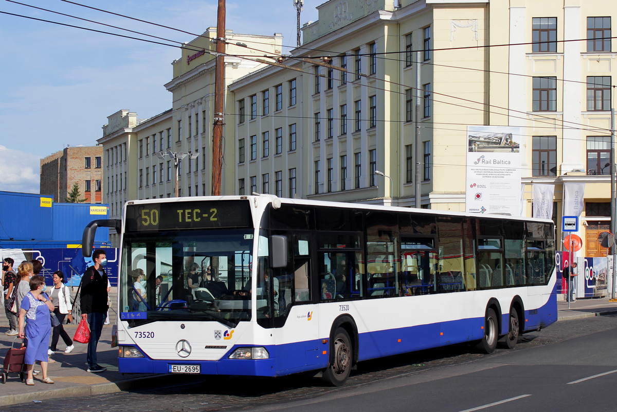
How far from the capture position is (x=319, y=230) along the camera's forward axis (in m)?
10.9

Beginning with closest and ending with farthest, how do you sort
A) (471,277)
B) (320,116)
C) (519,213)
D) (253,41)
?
(471,277), (519,213), (320,116), (253,41)

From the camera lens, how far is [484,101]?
4044 centimetres

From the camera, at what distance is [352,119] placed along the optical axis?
46.4 m

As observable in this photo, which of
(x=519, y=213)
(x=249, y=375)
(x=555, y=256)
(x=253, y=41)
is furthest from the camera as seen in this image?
(x=253, y=41)

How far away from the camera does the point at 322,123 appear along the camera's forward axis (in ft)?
162

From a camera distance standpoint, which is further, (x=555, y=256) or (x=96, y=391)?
(x=555, y=256)

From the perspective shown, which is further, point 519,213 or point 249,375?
point 519,213

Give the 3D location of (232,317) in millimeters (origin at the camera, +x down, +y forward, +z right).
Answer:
(1419, 9695, -967)

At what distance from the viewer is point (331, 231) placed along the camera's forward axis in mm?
11102

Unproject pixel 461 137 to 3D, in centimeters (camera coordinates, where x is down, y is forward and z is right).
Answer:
(-366, 4053, 818)

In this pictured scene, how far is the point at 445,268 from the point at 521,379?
283 cm

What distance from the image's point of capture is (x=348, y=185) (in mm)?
46656

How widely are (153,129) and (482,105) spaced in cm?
4576

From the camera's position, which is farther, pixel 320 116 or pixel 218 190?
pixel 320 116

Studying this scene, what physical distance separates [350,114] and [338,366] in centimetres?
3632

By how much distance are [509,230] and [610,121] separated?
27830 mm

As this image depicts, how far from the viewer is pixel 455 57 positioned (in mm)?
40594

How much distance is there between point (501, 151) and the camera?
35.1 m

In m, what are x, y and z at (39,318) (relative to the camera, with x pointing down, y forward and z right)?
(1.57, 10.70, -3.78)

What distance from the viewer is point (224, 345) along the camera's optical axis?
973cm

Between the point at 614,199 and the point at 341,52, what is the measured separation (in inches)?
728

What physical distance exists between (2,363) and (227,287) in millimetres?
5290
